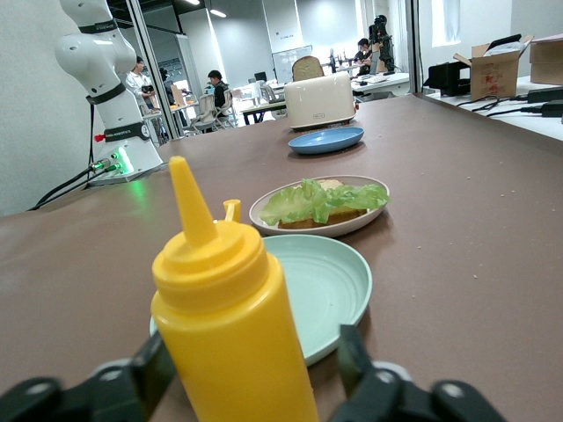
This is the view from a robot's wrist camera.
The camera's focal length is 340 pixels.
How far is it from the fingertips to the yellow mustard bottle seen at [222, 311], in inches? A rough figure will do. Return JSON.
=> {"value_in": 3}
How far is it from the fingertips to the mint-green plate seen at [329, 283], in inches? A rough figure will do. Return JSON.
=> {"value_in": 7}
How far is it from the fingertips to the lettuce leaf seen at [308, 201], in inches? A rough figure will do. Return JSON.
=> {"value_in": 11}
